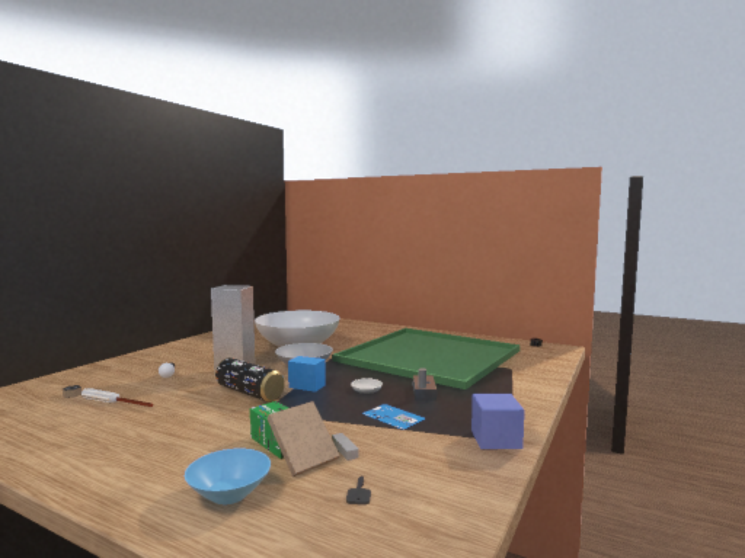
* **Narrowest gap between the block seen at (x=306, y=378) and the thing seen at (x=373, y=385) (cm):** 5
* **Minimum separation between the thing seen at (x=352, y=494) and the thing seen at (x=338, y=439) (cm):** 5
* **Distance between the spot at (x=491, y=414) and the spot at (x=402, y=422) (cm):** 15
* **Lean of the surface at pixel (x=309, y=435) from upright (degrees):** 47
